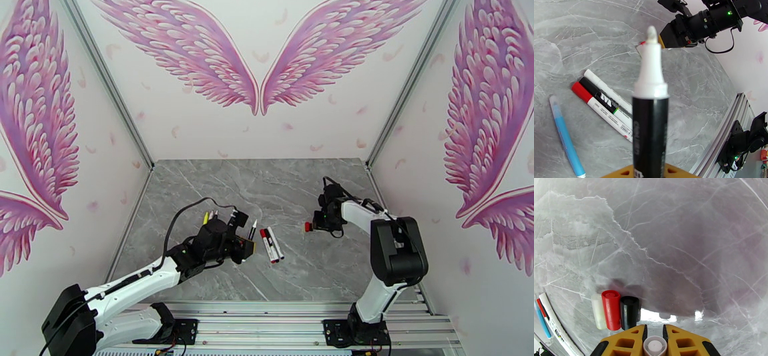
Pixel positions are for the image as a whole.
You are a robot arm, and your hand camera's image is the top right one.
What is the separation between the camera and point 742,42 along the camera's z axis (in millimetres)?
521

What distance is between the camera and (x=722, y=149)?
0.350m

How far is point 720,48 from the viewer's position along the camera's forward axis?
58.8 centimetres

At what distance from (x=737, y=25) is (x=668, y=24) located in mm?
152

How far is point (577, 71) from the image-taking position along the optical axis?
0.244 metres

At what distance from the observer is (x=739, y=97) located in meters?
0.555

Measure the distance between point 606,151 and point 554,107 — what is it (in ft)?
0.358

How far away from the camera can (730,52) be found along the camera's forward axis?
57.3 centimetres

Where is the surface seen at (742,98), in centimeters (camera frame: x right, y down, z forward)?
(40.8, 3.9, 55.9)

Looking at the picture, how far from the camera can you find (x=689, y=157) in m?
0.291

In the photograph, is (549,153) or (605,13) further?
(605,13)

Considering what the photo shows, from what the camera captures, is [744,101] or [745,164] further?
[744,101]

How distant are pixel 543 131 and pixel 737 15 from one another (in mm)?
392

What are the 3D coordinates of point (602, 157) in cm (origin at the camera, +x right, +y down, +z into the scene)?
(-7.7, 10.8, 20.6)

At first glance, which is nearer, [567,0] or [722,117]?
[567,0]

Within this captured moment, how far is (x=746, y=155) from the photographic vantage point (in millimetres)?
397

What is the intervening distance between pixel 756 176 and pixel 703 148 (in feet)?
1.422

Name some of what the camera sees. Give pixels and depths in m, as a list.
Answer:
- slim plastic pen (566, 137): 0.182 m
- white-barrelled pens (607, 117): 0.225 m
- uncapped black pen (650, 126): 0.050 m
- black-barrelled marker pen (650, 137): 0.051 m
- table (547, 21): 0.242 m
